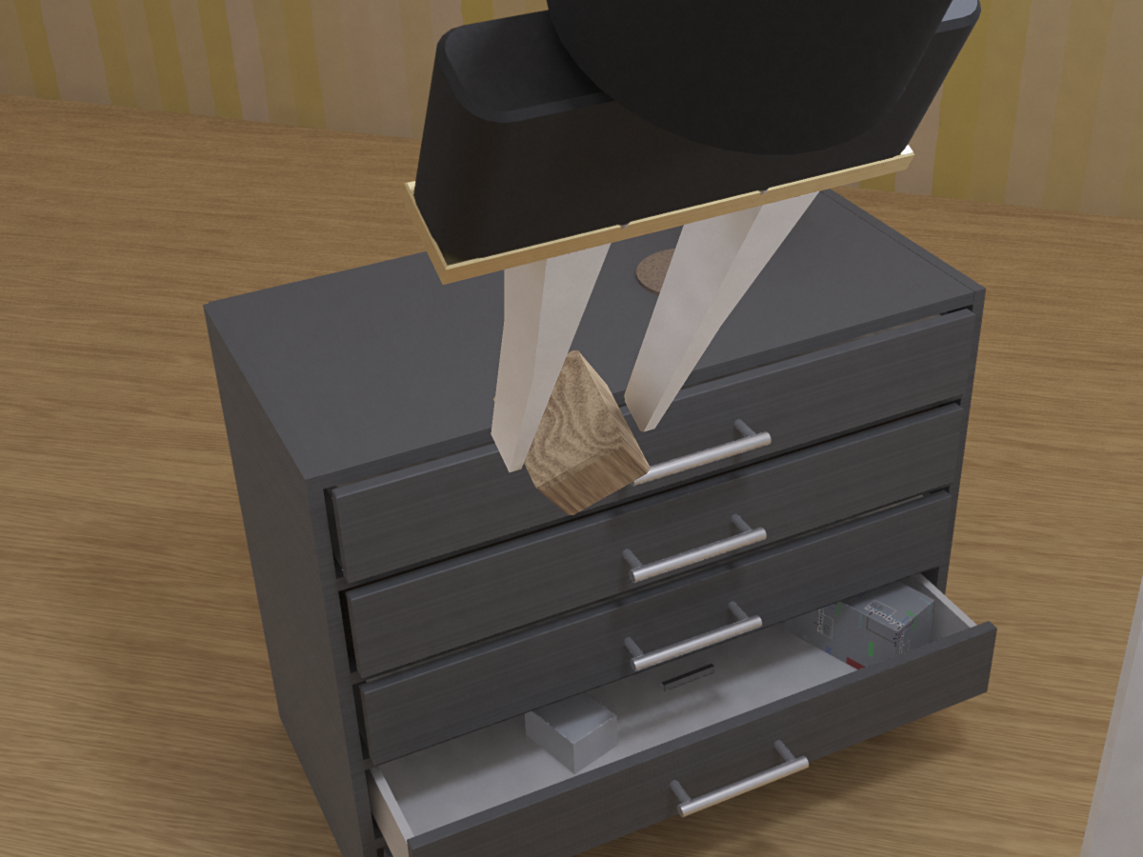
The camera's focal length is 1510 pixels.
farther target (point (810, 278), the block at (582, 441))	Point (810, 278).
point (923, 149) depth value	2602 millimeters.
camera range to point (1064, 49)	2435 millimeters.
